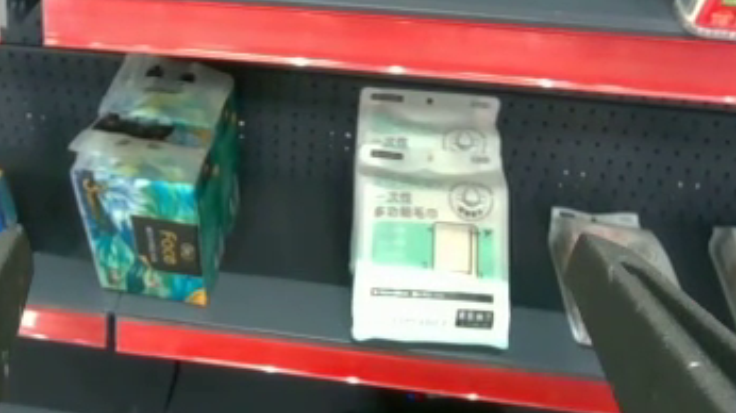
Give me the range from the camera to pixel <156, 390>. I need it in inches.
42.7 inches
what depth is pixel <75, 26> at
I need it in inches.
20.1 inches
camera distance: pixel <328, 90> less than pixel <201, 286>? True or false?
false
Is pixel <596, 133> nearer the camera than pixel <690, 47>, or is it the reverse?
pixel <690, 47>
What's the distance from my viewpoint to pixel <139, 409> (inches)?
41.5 inches
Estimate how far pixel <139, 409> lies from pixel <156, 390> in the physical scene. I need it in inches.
1.7 inches
